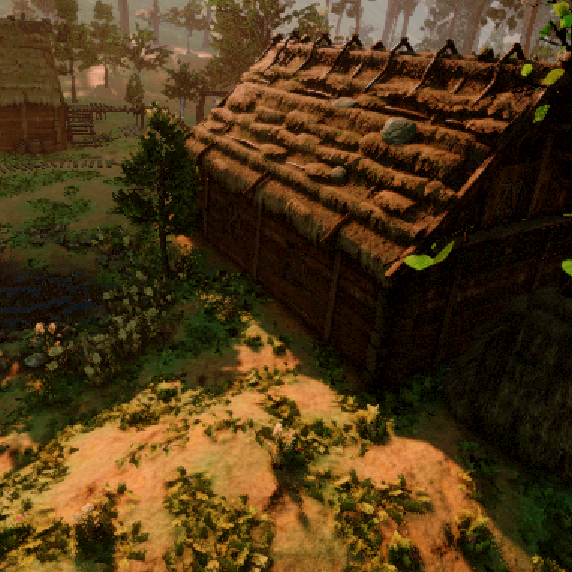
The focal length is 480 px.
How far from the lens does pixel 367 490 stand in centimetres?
867

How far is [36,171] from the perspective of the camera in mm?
25659

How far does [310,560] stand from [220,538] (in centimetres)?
133

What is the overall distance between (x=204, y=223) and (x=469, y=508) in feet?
45.0

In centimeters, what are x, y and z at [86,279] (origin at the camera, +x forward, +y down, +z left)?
(1848, -37, 776)

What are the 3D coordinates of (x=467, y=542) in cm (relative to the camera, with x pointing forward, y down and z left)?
(823, 389, -281)

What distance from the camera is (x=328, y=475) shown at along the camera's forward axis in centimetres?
882

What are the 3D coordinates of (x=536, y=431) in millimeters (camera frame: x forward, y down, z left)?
(9585, 2613, -4649)

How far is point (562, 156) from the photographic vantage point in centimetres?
1262

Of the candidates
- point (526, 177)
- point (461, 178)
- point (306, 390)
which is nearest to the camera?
point (461, 178)

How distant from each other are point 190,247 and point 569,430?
1357 cm

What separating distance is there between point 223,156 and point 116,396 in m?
8.82

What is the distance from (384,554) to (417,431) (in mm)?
2941

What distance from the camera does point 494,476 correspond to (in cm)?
947

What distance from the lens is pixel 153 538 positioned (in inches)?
296

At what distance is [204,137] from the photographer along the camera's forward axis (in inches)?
710

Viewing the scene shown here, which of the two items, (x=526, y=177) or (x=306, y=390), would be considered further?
(x=526, y=177)

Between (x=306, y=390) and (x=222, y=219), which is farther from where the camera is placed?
(x=222, y=219)

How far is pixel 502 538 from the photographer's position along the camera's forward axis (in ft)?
28.1

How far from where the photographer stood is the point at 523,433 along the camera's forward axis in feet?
31.8

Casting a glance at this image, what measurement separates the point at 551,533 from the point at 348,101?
11434 millimetres

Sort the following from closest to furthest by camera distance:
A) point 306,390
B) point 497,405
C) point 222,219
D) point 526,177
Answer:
point 497,405
point 306,390
point 526,177
point 222,219
